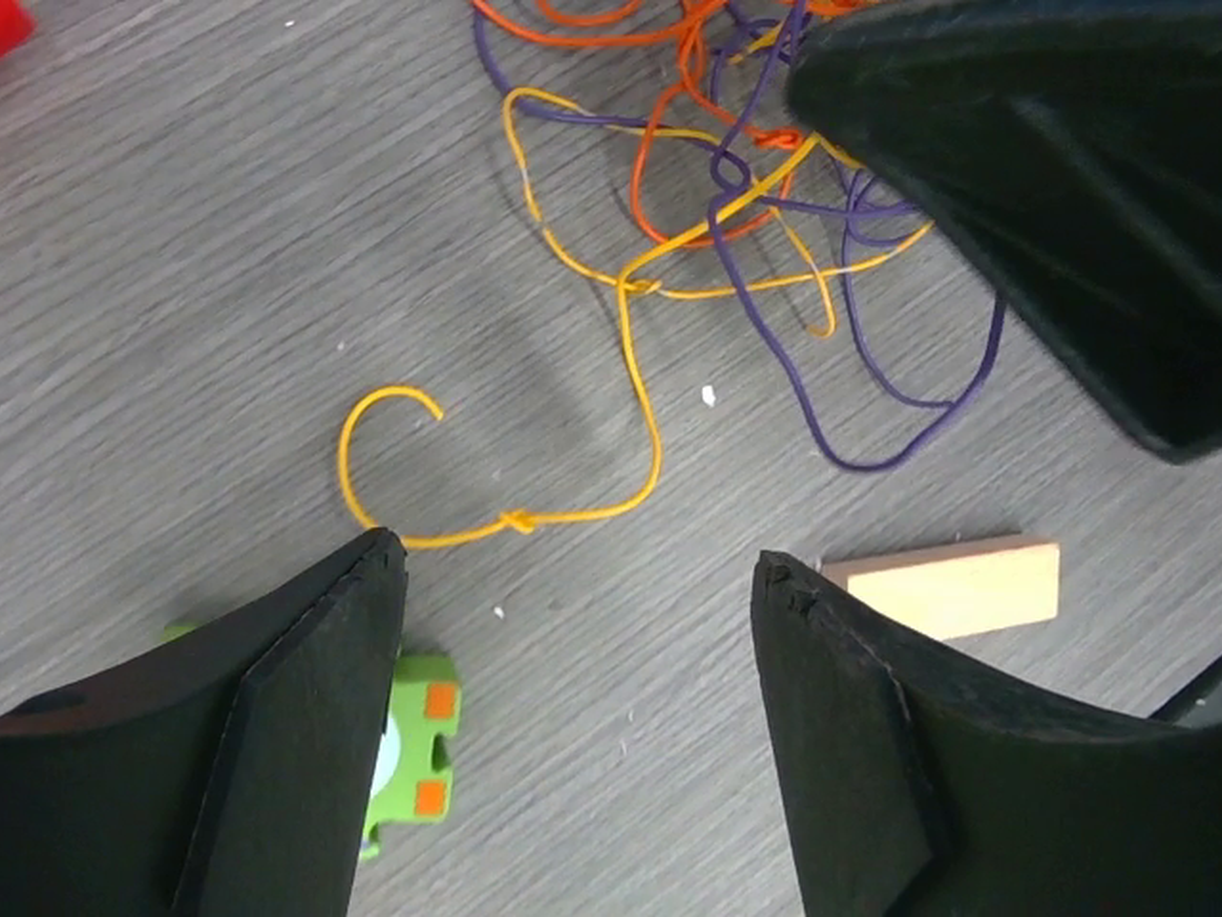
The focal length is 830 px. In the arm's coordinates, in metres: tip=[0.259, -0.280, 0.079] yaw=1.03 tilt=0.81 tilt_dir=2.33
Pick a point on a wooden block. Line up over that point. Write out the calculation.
Wooden block: at (976, 587)
Spot straight below the gripper: (504, 505)
Error right in the picture ≈ 0.138 m
Error up in the picture ≈ -0.028 m
Picture right, in the arm's axes = (cos(yaw), sin(yaw)) = (cos(1.03), sin(1.03)) = (0.515, 0.857)
Picture up, in the arm's axes = (-sin(yaw), cos(yaw)) = (-0.857, 0.515)
Move = error right * picture right + error up * picture up = 0.138 * (0.515, 0.857) + (-0.028) * (-0.857, 0.515) = (0.095, 0.104) m
Target = tip + move = (0.259, -0.280) + (0.095, 0.104) = (0.354, -0.176) m
Distance to move = sqrt(0.095^2 + 0.104^2) = 0.141 m
Already lined up (within 0.02 m)? 0.141 >= 0.02, so no
